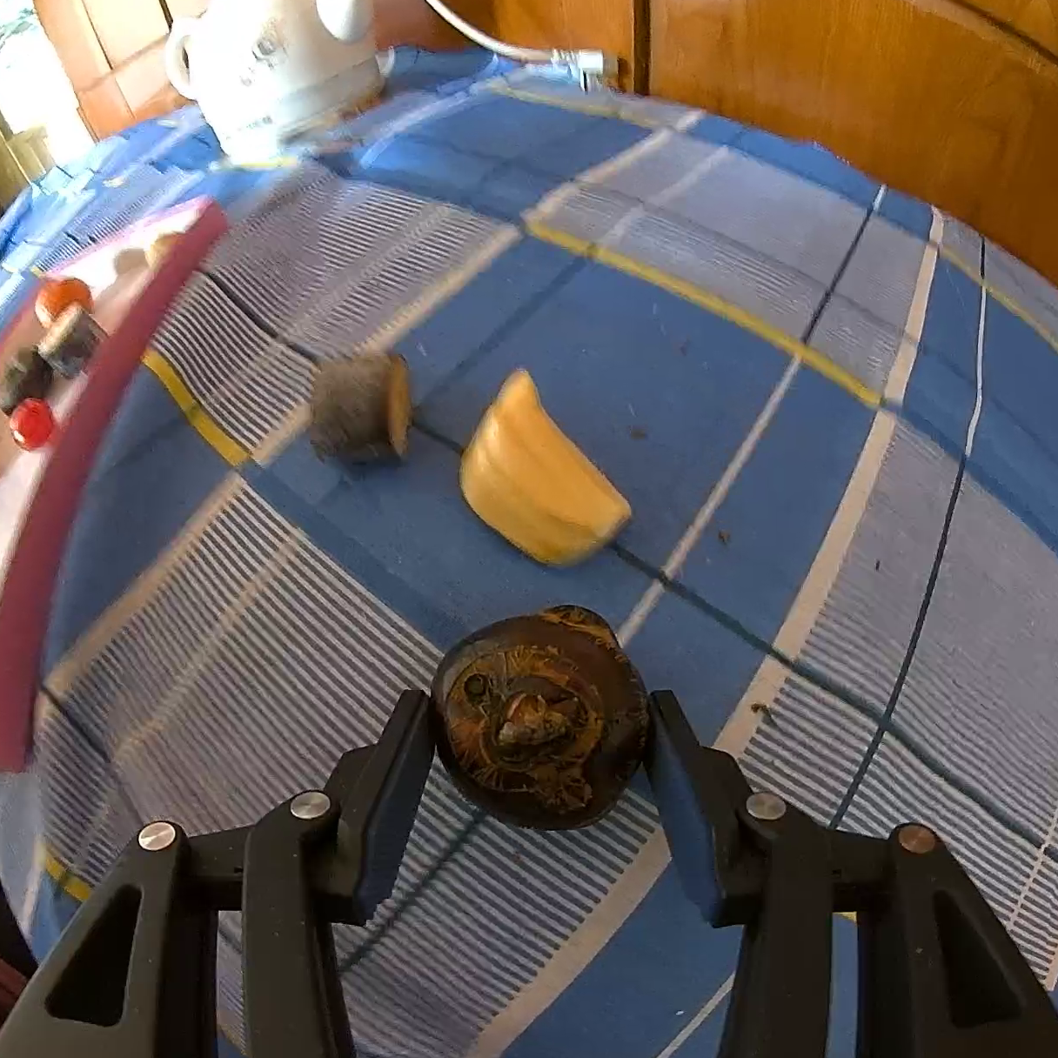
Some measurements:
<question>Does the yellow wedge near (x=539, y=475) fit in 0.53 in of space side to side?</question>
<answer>No.</answer>
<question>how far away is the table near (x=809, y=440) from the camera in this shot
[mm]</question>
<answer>Approximately 159 mm.</answer>
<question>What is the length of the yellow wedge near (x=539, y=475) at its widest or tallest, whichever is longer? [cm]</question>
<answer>Approximately 4.5 cm.</answer>
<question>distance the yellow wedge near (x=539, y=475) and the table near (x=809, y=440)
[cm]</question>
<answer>Approximately 9.7 cm.</answer>
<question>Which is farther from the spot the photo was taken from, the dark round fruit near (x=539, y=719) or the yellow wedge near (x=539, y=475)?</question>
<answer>The yellow wedge.</answer>
